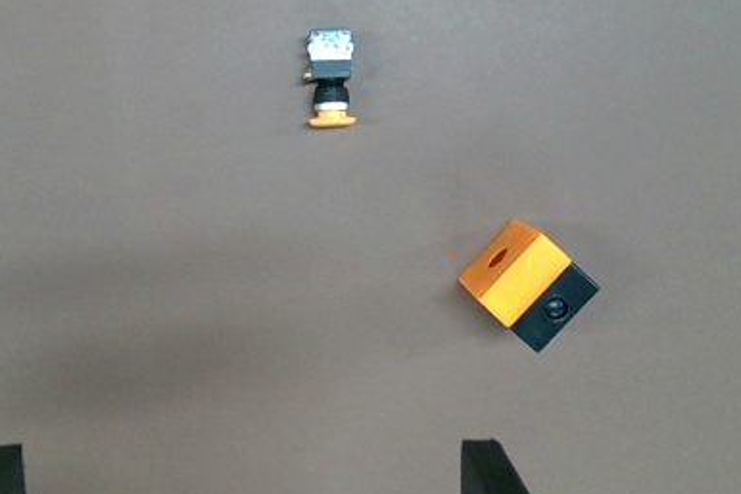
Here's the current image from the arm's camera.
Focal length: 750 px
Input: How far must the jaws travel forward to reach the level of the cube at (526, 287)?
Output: Looks like 39.9 cm.
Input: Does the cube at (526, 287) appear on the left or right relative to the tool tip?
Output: Confirmed: right.
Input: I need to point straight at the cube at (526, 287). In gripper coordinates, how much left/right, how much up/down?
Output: It's 19.4 cm right and 6.5 cm down.
